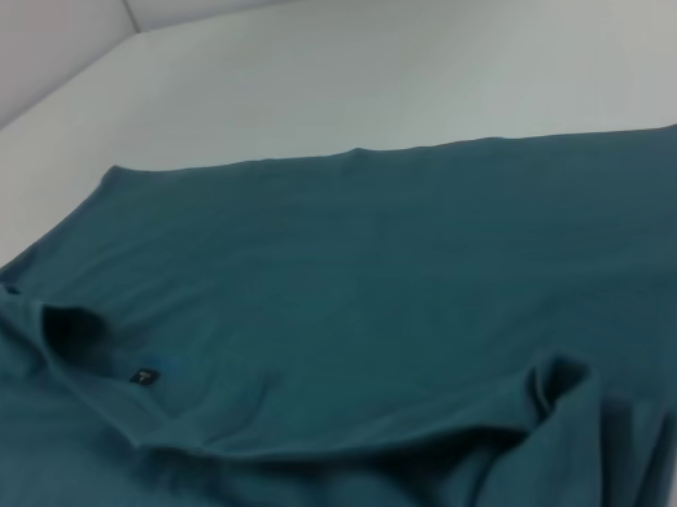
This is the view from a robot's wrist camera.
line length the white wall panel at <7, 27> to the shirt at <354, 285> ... 0.787 m.
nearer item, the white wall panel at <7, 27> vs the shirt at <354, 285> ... The shirt.
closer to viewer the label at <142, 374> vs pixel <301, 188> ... The label at <142, 374>.
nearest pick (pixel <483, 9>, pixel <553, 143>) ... Pixel <553, 143>.
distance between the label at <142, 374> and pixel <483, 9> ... 0.533 m.
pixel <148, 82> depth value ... 0.981 m.
